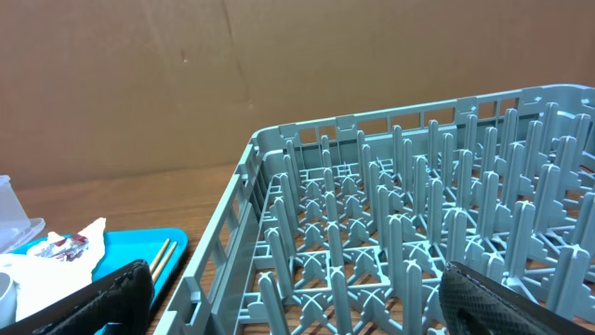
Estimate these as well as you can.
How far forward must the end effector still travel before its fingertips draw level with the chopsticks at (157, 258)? To be level with the chopsticks at (157, 258), the gripper must still advance 0.239 m.
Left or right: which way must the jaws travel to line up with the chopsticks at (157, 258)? To center on the chopsticks at (157, 258), the arm must translate left.
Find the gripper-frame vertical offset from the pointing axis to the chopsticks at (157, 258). The up/down offset of the chopsticks at (157, 258) from the tool axis, in the gripper's frame, is 0.205 m down.
